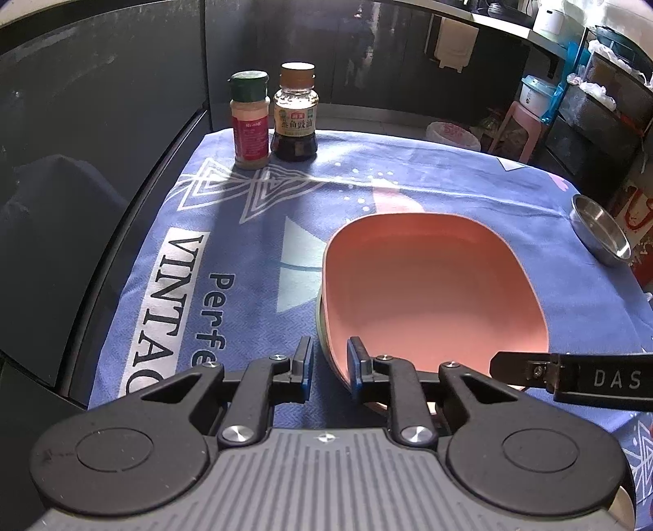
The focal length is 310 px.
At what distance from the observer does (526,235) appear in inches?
10.89

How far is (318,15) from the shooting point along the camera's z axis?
3.484ft

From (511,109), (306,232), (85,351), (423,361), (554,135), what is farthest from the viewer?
(511,109)

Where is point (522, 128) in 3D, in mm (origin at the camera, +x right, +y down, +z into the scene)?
(808, -598, 973)

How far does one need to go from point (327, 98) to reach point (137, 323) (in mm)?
1589

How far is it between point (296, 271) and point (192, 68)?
2.012 ft

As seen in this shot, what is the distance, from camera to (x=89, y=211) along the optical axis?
0.29m

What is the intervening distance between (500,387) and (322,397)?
111mm

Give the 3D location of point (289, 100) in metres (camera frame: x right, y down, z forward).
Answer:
(-0.037, -0.170, 0.266)

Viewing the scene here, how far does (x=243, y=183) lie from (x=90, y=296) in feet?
0.80

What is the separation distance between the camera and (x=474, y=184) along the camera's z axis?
12.60 inches

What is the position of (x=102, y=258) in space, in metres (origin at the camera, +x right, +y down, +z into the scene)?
(-0.301, -0.020, 0.332)

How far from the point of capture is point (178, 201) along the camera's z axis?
0.25 m

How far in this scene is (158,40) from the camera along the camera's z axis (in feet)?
1.14

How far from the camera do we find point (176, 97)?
1.616ft

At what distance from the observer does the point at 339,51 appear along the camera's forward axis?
1223 mm

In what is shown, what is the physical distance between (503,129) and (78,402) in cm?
159.8

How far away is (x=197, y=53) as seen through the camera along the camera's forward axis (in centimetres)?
52.5

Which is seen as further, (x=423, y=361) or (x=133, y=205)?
(x=133, y=205)

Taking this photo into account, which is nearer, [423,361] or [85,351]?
[423,361]

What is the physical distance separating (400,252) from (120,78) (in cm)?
43.1

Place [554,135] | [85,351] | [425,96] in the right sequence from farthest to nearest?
1. [425,96]
2. [554,135]
3. [85,351]

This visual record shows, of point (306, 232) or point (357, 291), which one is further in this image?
point (306, 232)
